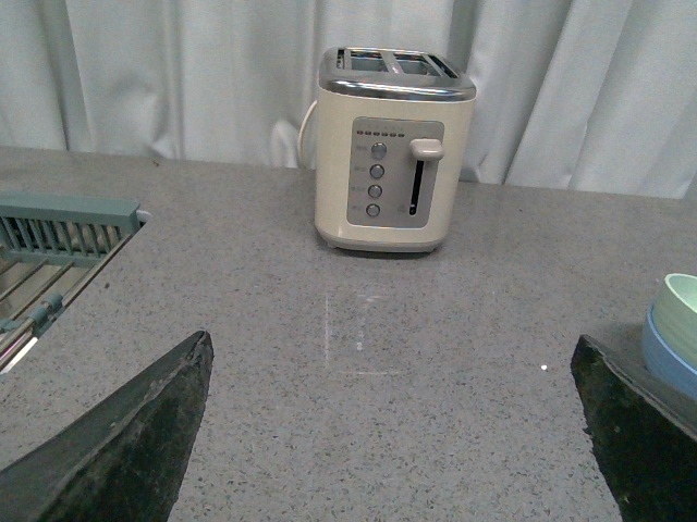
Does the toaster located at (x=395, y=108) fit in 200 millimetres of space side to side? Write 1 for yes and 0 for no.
1
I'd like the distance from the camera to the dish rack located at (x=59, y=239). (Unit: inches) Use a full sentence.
Relative to the camera, the dish rack located at (x=59, y=239) sits at a depth of 23.1 inches.
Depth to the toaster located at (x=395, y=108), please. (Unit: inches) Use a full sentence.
The toaster located at (x=395, y=108) lies at roughly 15.4 inches from the camera.
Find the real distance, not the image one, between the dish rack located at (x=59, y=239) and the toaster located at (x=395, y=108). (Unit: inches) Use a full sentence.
A straight line from the dish rack located at (x=59, y=239) to the toaster located at (x=395, y=108) would be 19.3 inches long.
